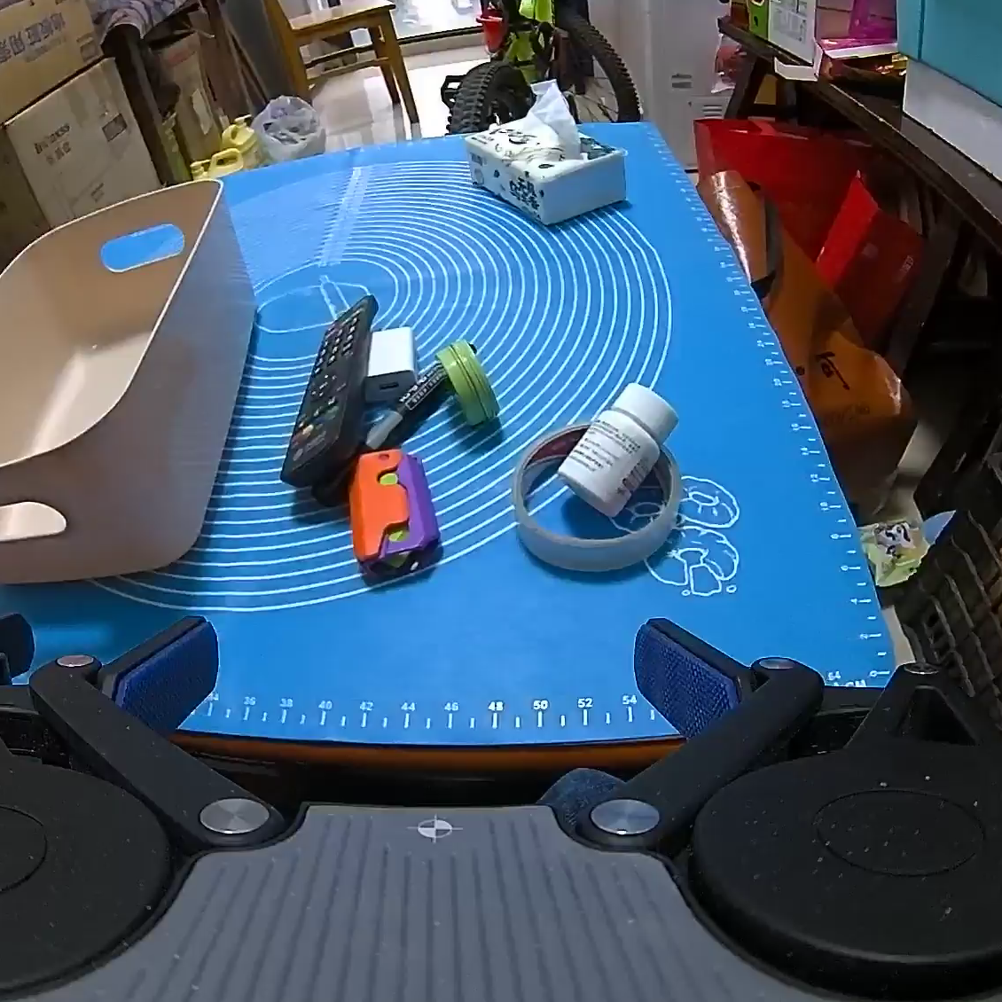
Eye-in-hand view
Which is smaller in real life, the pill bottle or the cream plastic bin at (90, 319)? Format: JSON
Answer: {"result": "pill bottle"}
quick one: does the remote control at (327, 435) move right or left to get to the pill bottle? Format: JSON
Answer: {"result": "right"}
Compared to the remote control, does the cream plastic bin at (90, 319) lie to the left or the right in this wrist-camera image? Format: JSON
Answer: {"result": "left"}
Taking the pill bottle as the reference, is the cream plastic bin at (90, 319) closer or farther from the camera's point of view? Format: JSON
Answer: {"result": "farther"}
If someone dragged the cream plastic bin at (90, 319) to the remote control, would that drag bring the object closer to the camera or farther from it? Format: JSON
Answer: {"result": "closer"}
